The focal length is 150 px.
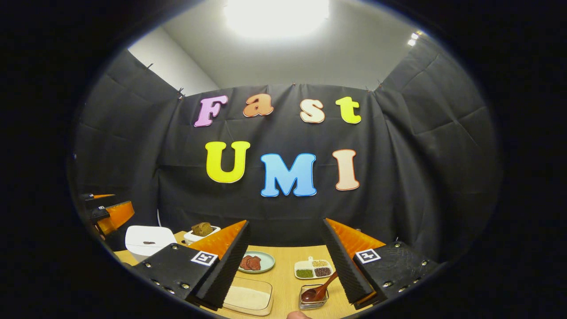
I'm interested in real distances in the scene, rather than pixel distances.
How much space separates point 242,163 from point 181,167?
506 millimetres

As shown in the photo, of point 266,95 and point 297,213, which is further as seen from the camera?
point 266,95

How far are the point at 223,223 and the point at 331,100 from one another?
1.35 metres

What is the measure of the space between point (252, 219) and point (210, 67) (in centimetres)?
299.8

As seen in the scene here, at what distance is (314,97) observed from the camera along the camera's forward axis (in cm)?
105.2

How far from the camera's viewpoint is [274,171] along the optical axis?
2.940ft

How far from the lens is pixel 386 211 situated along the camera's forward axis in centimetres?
70.2

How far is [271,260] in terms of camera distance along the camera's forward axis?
0.51 m

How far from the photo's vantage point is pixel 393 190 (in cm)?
72.3

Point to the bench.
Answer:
(283, 270)

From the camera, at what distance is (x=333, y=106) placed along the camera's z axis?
1.02 m

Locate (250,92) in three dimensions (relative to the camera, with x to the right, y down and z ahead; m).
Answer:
(-0.301, -0.676, 1.064)

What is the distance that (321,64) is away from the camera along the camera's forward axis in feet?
5.89

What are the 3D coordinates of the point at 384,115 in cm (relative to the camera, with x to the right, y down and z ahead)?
(85.8, -45.4, 93.7)

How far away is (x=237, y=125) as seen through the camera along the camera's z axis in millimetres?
977

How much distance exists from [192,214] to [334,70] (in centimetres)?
291.8

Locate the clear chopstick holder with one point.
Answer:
(312, 304)

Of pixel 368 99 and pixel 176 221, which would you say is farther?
pixel 368 99

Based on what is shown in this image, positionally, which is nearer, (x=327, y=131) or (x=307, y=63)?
(x=327, y=131)
